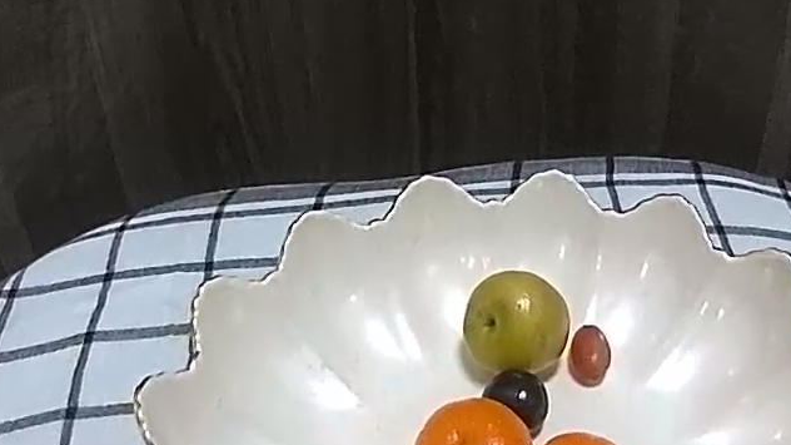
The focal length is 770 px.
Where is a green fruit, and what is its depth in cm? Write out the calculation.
Location: (520, 319)
Endpoints: (463, 321), (568, 321)
Span in pixels = 568 − 463 = 105 px
Actual span ≈ 4.7 cm
Distance = focal length × actual span ÷ span in pixels = 770 × 4.7 ÷ 105 = 34.5 cm
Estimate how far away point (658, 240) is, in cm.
35.1
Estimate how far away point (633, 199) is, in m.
0.464
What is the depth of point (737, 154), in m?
0.553
